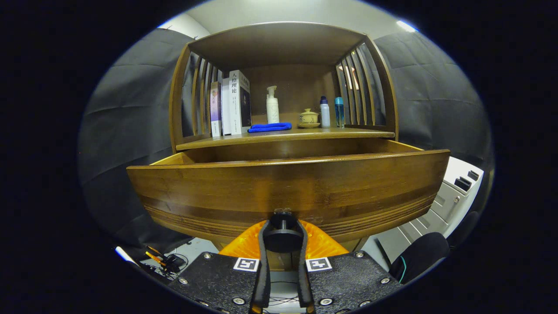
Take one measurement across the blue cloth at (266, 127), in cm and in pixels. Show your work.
Physical size ~ 14.1 cm
Endpoints: (249, 129), (291, 125)
Size in pixels = sqrt((291 - 249)**2 + (129 - 125)**2) = 42 px
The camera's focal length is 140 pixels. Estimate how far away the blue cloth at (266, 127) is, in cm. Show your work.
Depth = focal length * physical size / size in pixels = 140 * 14.1 / 42 = 47.0 cm
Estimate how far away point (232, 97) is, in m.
0.405
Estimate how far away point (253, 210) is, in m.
0.136
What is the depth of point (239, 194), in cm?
13.1
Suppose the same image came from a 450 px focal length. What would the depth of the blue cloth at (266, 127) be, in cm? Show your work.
Depth = focal length * physical size / size in pixels = 450 * 14.1 / 42 = 151.1 cm
